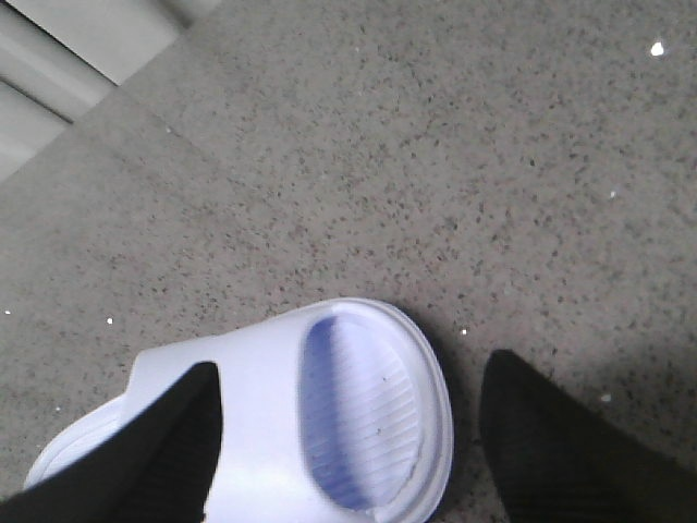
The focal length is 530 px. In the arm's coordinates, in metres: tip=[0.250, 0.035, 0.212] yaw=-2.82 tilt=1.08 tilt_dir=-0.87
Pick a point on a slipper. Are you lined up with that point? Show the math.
Slipper: at (338, 416)
Where the gripper would land, going straight down: (516, 469)
Error right in the image: about -0.059 m
Error up in the image: about 0.025 m
Image right, in the arm's axes = (cos(yaw), sin(yaw)) = (cos(-2.82), sin(-2.82)) = (-0.949, -0.316)
Image up, in the arm's axes = (-sin(yaw), cos(yaw)) = (0.316, -0.949)
Move = error right * image right + error up * image up = -0.059 * (-0.949, -0.316) + 0.025 * (0.316, -0.949) = (0.064, -0.005) m
Goal = tip + move = (0.250, 0.035) + (0.064, -0.005) = (0.314, 0.030) m
Distance to move = sqrt(0.064^2 + (-0.005)^2) = 0.064 m
Lined up (within 0.02 m)? 0.064 >= 0.02, so no
